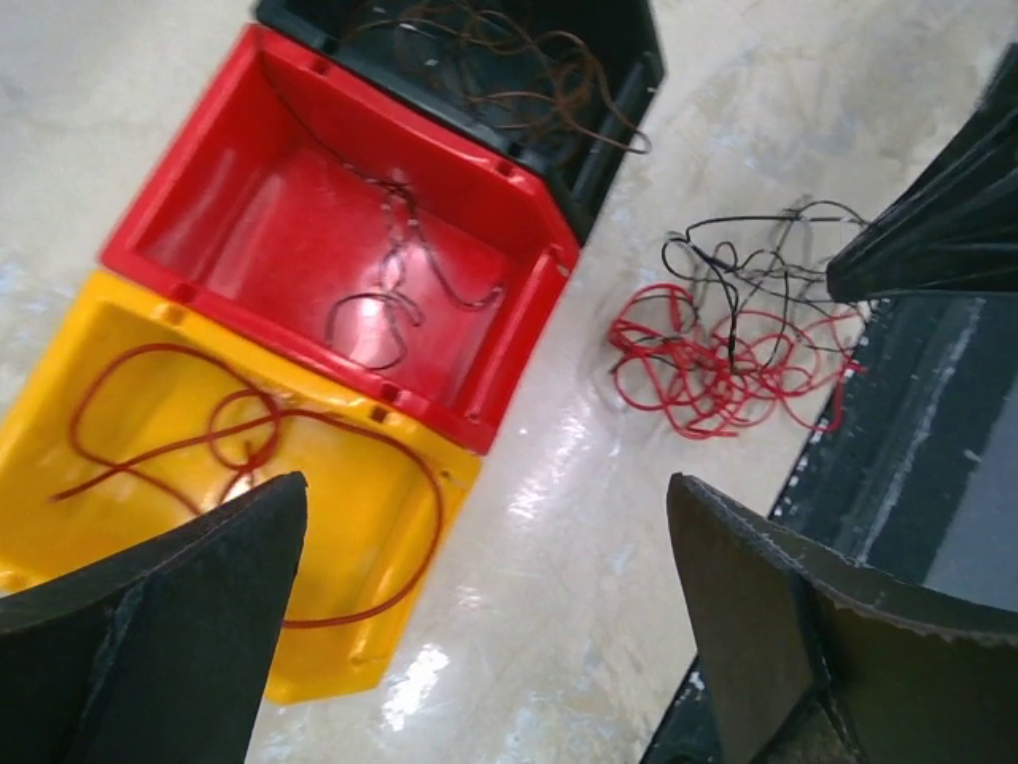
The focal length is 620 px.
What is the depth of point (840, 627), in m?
0.072
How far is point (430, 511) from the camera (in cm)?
28.9
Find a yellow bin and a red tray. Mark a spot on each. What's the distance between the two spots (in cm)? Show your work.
Yellow bin: at (373, 505), depth ≈ 32.2 cm
Red tray: at (263, 226), depth ≈ 32.3 cm
Difference across the image ≈ 15.6 cm
Depth difference = 32.3 - 32.2 = 0.1 cm
Total distance = √(difference across the image² + depth difference²) = √(15.6² + 0.1²) = 15.6 cm
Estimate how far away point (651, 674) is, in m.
0.351
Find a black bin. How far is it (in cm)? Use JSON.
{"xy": [398, 43], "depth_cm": 34.8}
